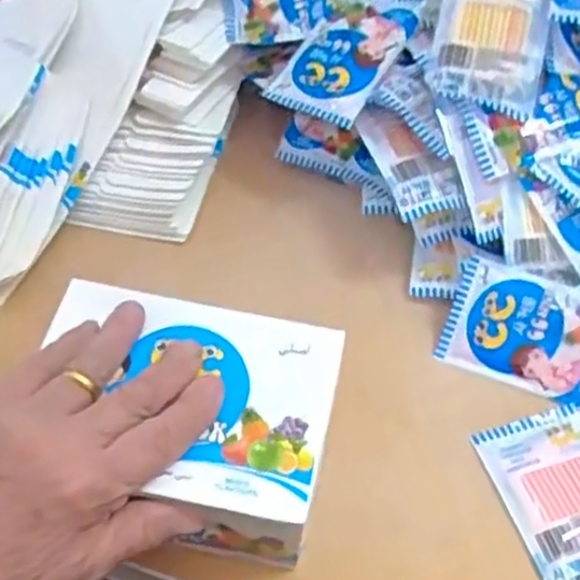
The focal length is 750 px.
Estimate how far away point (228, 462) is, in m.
0.340
